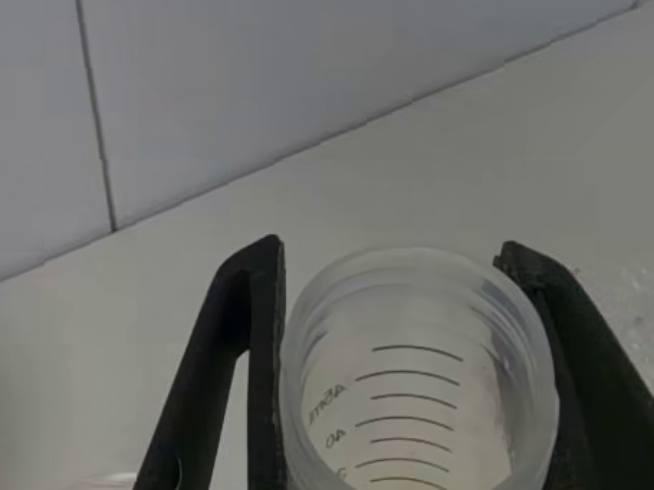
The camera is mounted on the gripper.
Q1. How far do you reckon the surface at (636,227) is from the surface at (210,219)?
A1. 23.1 cm

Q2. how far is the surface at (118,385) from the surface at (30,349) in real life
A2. 4.8 cm

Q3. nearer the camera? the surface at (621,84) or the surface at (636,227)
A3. The surface at (636,227)

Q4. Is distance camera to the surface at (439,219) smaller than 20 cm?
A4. No

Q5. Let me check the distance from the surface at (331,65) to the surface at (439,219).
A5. 10.1 cm

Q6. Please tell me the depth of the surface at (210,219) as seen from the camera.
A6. 49.5 cm

